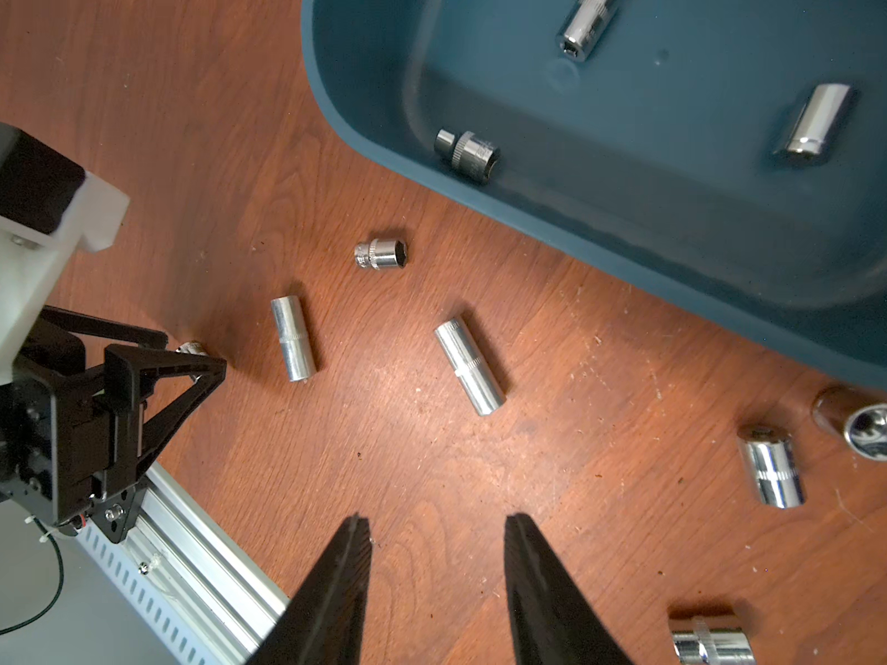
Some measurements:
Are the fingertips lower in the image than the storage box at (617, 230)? Yes.
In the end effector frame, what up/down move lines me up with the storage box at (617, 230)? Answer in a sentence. In the wrist camera image, the vertical offset of the storage box at (617, 230) from the gripper's pointing line is 51 millimeters up.
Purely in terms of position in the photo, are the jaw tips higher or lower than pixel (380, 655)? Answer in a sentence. In the photo, the jaw tips appear higher than pixel (380, 655).
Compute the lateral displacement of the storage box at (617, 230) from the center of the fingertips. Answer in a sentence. To be in line with the storage box at (617, 230), the fingertips should slide 74 millimeters to the right.
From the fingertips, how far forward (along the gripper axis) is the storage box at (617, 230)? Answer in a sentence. Along the gripper's pointing direction, the storage box at (617, 230) lies ahead of the fingertips by 102 millimeters.
